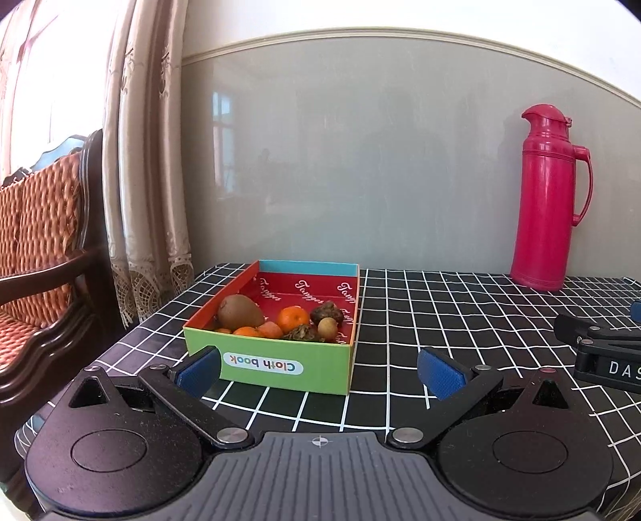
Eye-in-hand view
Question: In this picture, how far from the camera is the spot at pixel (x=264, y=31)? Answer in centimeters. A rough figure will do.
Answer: Estimated at 52 cm.

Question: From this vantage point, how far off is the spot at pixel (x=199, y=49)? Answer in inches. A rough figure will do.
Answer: The camera is 22 in from the spot at pixel (x=199, y=49).

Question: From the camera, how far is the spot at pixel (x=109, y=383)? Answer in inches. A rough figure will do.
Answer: Roughly 3 in from the viewpoint.

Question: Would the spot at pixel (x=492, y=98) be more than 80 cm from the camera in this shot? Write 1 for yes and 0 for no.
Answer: 0

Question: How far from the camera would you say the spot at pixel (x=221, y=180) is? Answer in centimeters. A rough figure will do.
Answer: It's about 66 cm away.

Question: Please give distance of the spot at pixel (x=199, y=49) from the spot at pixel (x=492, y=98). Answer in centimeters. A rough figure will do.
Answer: Straight line: 72 cm.

